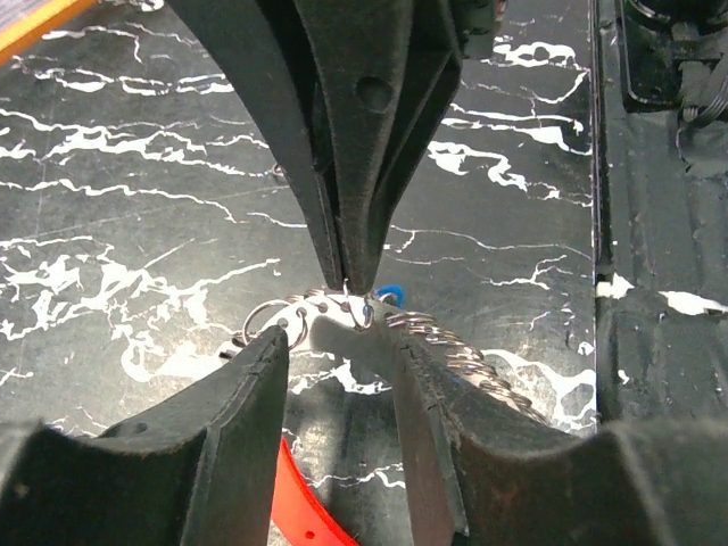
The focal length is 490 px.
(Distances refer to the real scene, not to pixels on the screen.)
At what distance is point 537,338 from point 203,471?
194 millimetres

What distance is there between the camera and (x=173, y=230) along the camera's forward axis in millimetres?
269

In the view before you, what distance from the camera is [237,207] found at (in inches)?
10.86

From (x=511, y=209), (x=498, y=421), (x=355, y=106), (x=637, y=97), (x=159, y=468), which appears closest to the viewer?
(x=159, y=468)

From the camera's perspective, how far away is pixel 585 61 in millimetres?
327

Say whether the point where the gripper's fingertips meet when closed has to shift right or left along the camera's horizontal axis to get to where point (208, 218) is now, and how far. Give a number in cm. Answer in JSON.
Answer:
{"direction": "left", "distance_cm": 7.9}

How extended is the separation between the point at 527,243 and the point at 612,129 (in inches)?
4.11

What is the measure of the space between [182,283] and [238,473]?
0.19 metres

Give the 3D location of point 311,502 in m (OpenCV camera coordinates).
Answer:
(-0.019, 0.083, 0.177)

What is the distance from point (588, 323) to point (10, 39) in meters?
0.41

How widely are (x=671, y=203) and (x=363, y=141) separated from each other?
0.23 metres

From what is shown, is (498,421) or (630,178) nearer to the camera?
(498,421)

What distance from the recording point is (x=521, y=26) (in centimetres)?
35.0

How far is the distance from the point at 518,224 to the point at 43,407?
0.25 meters

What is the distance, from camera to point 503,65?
1.080 feet

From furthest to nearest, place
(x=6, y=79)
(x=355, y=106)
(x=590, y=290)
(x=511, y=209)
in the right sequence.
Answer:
1. (x=6, y=79)
2. (x=511, y=209)
3. (x=590, y=290)
4. (x=355, y=106)

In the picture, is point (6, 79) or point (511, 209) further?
point (6, 79)

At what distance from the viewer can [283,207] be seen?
27.4 cm

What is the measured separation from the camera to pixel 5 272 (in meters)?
0.26

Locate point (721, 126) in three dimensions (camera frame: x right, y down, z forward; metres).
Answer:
(0.207, -0.085, 0.291)

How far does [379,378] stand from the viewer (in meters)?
0.22

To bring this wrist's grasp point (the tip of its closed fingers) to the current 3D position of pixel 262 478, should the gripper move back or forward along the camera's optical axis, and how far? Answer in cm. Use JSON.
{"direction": "back", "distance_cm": 4.8}

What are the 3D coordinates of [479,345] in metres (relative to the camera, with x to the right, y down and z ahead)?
(0.053, 0.033, 0.227)

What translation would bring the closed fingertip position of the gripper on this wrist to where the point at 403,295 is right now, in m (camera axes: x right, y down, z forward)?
(0.027, -0.008, 0.093)

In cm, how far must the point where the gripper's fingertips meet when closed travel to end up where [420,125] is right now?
7.0

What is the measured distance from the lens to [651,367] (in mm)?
221
